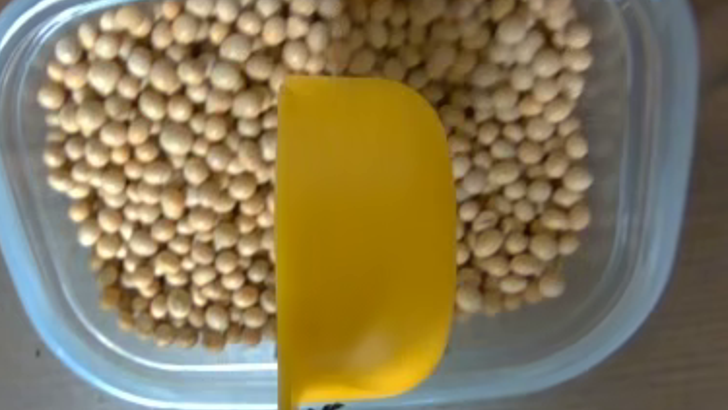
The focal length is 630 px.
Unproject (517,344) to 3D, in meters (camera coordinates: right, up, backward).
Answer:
(0.040, -0.037, -0.170)

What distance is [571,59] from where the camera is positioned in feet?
0.529

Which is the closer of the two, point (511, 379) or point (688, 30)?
point (688, 30)

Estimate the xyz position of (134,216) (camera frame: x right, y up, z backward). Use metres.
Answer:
(-0.063, -0.003, -0.168)

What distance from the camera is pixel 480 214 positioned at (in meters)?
0.177

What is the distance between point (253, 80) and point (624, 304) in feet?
0.341

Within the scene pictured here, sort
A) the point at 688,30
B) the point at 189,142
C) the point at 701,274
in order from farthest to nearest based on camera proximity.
the point at 701,274 → the point at 189,142 → the point at 688,30

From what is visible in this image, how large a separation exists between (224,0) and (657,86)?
95mm

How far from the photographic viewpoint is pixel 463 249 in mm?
178

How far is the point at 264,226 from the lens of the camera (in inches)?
6.63

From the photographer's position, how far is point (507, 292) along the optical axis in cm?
17.7

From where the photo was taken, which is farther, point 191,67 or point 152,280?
point 152,280

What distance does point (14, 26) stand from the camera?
5.07 inches

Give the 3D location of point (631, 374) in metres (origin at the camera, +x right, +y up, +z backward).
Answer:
(0.102, -0.065, -0.254)

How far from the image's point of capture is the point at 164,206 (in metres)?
0.162

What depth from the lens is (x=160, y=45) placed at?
0.492ft

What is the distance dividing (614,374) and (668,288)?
1.56 inches

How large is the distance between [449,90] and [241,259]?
0.072 metres

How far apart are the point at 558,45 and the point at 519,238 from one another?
0.049 metres

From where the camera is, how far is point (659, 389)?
25.7 centimetres

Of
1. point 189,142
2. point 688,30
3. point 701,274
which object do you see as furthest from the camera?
point 701,274

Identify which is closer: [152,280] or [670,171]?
[670,171]
